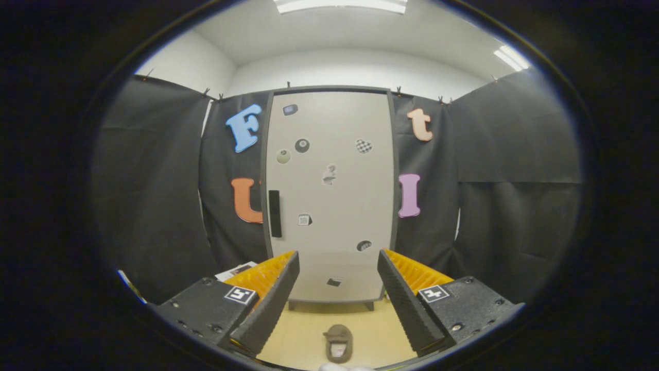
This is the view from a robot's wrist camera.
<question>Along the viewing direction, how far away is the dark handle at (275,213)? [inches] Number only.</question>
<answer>18.3</answer>
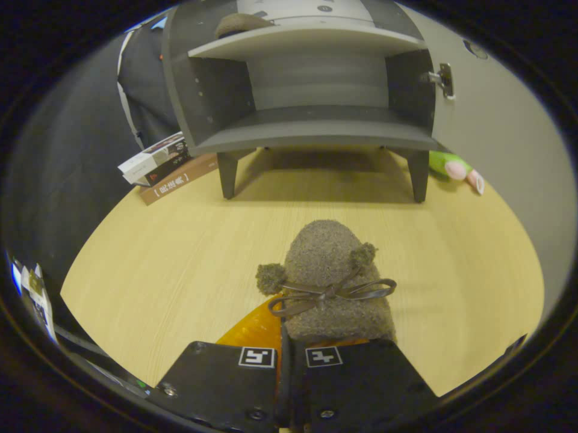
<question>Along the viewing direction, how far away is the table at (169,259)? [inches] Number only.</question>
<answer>9.9</answer>
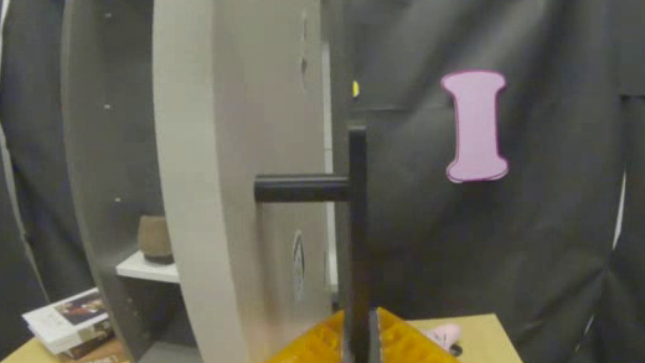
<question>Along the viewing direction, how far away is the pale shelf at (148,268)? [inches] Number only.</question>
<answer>21.9</answer>
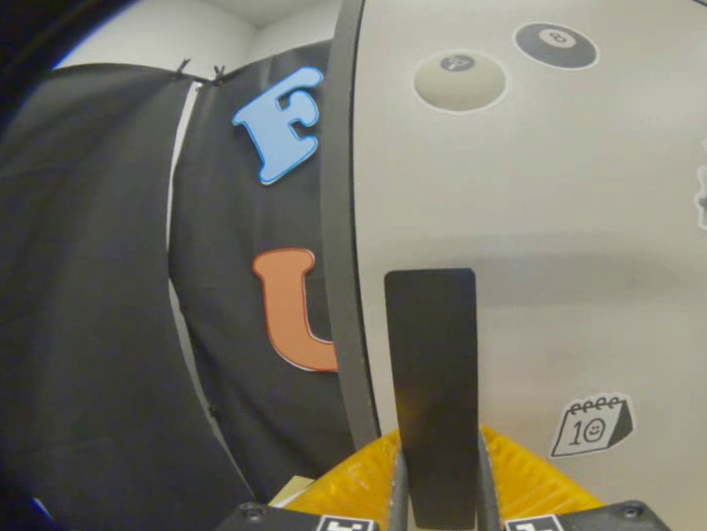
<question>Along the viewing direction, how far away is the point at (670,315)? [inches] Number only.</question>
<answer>3.9</answer>
